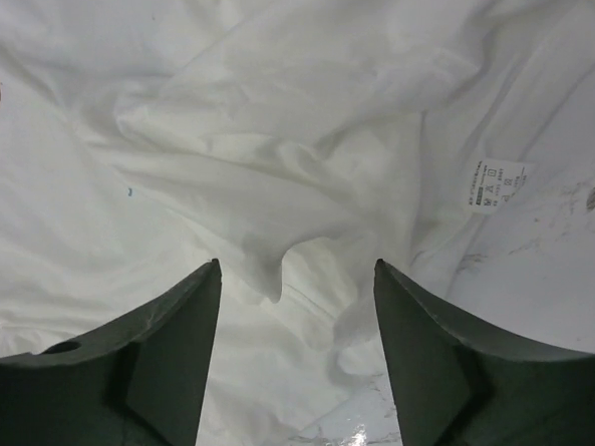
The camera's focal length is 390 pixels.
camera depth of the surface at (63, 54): 20 centimeters
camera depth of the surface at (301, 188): 17 centimeters
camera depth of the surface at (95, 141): 21 centimeters
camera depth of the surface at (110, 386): 6 centimeters
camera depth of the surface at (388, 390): 22 centimeters
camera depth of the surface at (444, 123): 17 centimeters
